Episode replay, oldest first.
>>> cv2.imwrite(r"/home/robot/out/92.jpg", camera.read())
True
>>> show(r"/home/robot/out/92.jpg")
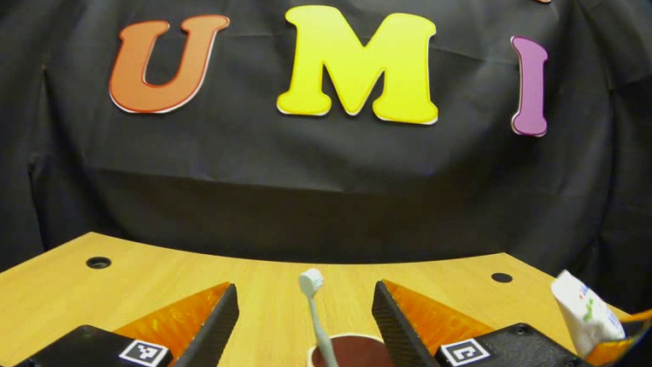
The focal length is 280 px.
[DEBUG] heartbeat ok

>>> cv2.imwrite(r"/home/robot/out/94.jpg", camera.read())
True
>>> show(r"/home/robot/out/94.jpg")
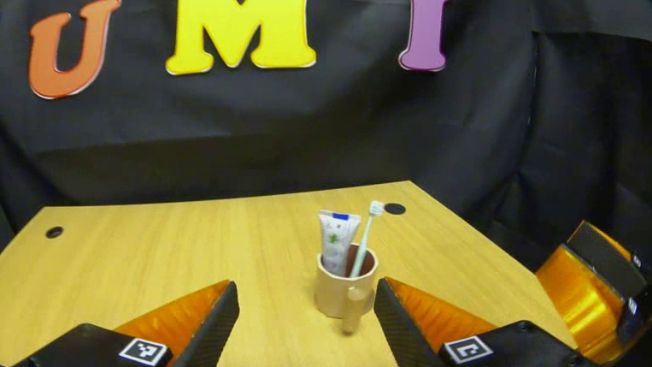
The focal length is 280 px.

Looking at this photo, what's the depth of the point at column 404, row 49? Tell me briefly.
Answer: I'd estimate 0.520 m.
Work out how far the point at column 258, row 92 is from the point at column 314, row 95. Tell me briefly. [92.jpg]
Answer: roughly 0.113 m
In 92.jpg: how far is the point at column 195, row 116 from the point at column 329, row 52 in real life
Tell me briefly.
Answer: approx 0.315 m
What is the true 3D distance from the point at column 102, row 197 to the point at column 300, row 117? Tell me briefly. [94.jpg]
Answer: Around 0.577 m.
